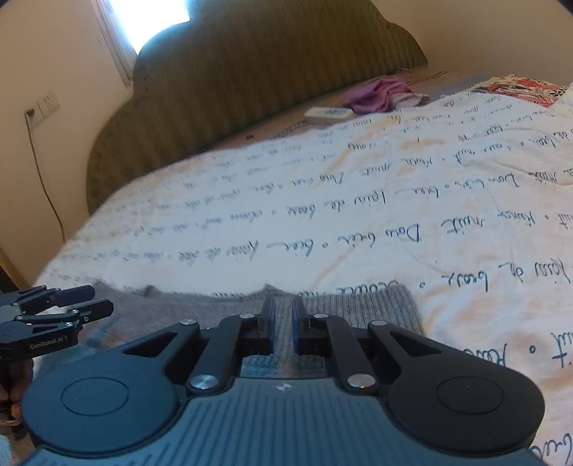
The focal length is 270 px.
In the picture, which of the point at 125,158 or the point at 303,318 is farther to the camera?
the point at 125,158

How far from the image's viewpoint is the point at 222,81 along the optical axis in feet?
2.96

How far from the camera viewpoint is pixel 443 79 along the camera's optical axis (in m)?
0.88

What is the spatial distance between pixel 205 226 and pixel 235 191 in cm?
8.7

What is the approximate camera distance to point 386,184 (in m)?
0.29

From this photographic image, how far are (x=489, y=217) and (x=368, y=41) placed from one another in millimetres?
1445

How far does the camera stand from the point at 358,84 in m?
1.15

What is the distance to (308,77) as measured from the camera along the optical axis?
1.06 meters

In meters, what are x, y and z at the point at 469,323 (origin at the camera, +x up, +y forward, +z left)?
(-0.051, 0.130, -0.115)

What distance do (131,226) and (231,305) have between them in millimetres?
375

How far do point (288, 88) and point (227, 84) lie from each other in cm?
28.2

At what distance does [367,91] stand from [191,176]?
1.845 feet

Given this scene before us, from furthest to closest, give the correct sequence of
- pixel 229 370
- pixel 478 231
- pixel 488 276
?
pixel 478 231 > pixel 488 276 > pixel 229 370

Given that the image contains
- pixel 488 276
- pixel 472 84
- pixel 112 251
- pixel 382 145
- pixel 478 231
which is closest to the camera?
pixel 488 276

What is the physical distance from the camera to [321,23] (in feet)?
3.17

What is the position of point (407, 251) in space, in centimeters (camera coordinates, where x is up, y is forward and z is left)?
(-0.9, 20.3, -10.2)

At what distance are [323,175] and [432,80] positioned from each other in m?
1.03

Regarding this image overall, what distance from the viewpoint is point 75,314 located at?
0.609ft

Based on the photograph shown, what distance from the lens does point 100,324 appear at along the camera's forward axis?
0.810ft

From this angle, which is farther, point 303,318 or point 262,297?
point 262,297

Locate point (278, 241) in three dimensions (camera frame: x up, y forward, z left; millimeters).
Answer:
(-1, 278, 5)

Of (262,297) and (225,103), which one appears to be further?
(225,103)

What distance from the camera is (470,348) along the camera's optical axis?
0.388 feet
